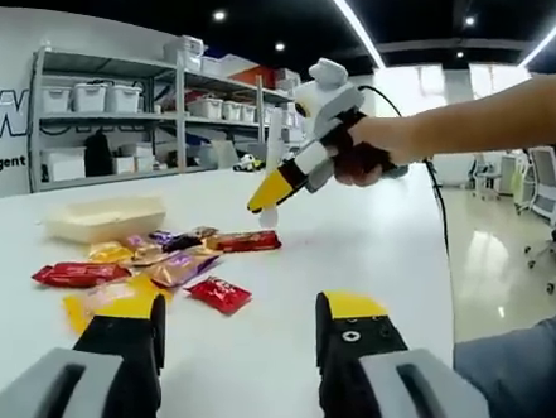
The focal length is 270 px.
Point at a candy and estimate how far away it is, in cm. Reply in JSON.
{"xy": [261, 240], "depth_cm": 29.8}
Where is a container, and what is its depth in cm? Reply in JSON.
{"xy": [87, 95], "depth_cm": 193.0}
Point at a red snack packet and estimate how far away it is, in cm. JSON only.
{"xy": [225, 297], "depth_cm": 17.9}
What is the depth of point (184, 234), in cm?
33.5
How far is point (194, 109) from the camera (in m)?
2.936
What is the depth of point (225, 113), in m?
3.206
